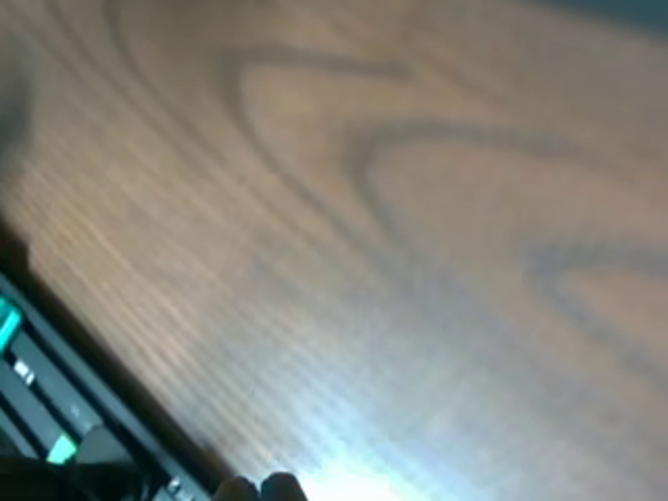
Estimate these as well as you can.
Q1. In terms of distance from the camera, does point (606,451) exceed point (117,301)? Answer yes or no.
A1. No

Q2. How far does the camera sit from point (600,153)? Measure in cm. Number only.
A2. 28.6

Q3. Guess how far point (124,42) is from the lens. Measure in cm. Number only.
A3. 40.0

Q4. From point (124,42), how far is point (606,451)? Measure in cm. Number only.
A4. 33.3

